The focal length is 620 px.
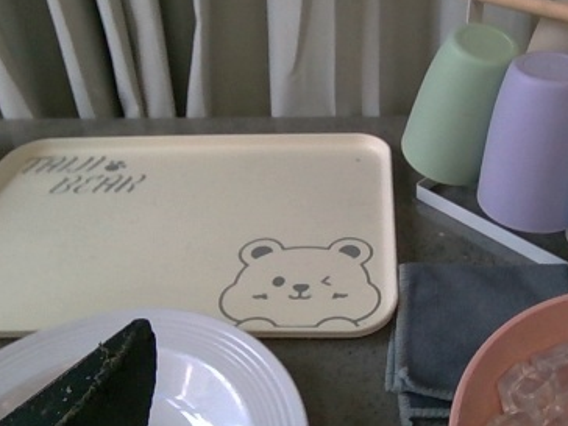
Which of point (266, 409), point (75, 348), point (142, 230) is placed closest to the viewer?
point (266, 409)

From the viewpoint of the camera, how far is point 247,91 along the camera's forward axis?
703 millimetres

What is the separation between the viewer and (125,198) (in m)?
0.58

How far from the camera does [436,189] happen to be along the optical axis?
53.4 centimetres

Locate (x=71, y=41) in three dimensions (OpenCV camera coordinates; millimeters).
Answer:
(-218, -178, 667)

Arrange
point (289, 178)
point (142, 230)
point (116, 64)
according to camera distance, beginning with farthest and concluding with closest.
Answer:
point (116, 64) → point (289, 178) → point (142, 230)

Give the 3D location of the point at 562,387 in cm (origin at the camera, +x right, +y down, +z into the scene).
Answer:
(13.1, 8.3, 27.9)

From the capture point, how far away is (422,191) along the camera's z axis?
530mm

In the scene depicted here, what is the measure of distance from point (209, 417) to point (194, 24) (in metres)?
0.43

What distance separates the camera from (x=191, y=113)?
2.341ft

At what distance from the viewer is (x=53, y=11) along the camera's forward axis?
0.65 meters

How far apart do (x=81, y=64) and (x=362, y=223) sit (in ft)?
1.20

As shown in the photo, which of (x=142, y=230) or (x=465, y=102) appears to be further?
(x=142, y=230)

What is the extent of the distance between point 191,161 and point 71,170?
11.5 centimetres

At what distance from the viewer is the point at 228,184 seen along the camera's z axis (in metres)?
0.58

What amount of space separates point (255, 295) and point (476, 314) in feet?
0.52

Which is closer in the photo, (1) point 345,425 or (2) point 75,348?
(1) point 345,425

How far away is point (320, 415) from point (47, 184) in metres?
0.38

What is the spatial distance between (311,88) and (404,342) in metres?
0.36

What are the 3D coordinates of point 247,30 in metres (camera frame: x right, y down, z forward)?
(-0.037, -0.192, 0.658)

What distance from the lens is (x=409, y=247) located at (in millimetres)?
485

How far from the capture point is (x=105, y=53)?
0.70 metres
